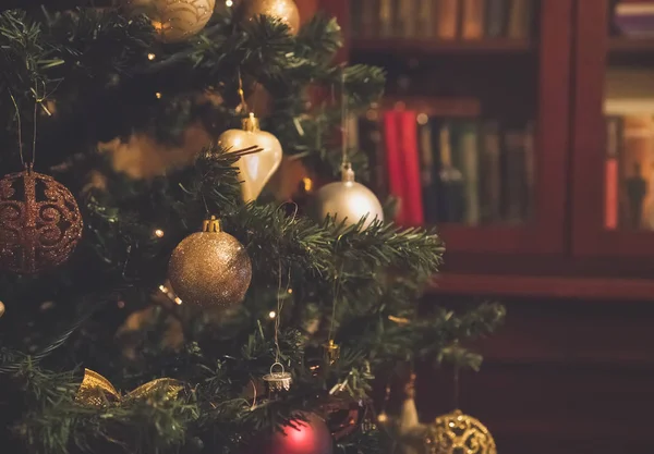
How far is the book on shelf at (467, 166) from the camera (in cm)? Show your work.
Edge pixels: (466, 120), (471, 225)
Physical size ≈ 19.0 cm
Apparent size = sqrt((471 - 466)^2 + (225 - 120)^2) = 105 px
Focal length ≈ 850 px
Distance from the camera = focal length * physical size / apparent size = 850 * 19.0 / 105 = 153.8 cm
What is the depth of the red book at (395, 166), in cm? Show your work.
Edge pixels: (390, 110), (397, 221)
Physical size ≈ 20.3 cm
Apparent size = sqrt((397 - 390)^2 + (221 - 110)^2) = 111 px
Distance from the camera = focal length * physical size / apparent size = 850 * 20.3 / 111 = 155.5 cm
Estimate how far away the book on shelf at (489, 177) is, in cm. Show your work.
Edge pixels: (489, 120), (491, 221)
Physical size ≈ 18.5 cm
Apparent size = sqrt((491 - 489)^2 + (221 - 120)^2) = 101 px
Distance from the camera = focal length * physical size / apparent size = 850 * 18.5 / 101 = 155.7 cm
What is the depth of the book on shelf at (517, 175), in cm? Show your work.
Edge pixels: (516, 130), (515, 221)
Physical size ≈ 16.4 cm
Apparent size = sqrt((516 - 515)^2 + (221 - 130)^2) = 91 px
Distance from the camera = focal length * physical size / apparent size = 850 * 16.4 / 91 = 153.2 cm
